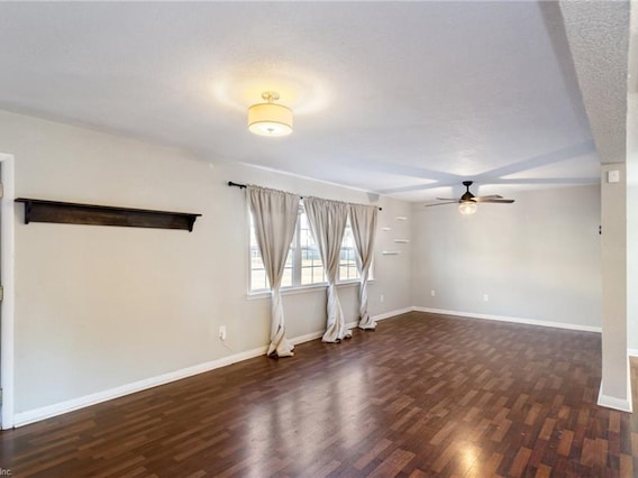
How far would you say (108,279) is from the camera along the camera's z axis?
347 centimetres

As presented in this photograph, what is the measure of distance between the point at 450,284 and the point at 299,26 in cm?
672

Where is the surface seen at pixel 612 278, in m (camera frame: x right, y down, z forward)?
(2.64, 0.36, 3.16)

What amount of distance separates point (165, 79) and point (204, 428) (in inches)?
101

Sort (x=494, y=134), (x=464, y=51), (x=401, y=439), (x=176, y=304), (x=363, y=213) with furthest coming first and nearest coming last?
(x=363, y=213) → (x=176, y=304) → (x=494, y=134) → (x=401, y=439) → (x=464, y=51)

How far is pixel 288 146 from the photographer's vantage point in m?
3.79

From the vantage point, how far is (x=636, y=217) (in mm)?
4881

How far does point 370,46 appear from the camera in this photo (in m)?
1.88

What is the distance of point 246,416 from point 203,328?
1.42 meters

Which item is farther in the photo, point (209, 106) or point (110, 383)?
point (110, 383)

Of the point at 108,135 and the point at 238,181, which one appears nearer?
the point at 108,135

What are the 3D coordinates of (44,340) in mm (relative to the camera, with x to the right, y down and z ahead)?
(-2277, 846, 3113)

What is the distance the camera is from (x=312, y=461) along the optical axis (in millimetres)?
2411

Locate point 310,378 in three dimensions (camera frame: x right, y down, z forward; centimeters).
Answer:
(-9, 152, 396)

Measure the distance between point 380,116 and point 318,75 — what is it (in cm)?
81

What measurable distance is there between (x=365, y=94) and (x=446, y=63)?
0.60m

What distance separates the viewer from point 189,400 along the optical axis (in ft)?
11.3

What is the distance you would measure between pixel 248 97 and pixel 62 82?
3.85 feet

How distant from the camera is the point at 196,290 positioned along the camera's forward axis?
13.6 feet

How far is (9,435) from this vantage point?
2835 mm

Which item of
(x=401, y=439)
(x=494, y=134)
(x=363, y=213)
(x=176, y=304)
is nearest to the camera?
(x=401, y=439)

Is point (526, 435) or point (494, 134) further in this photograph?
point (494, 134)

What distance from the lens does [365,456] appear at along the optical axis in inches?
97.0
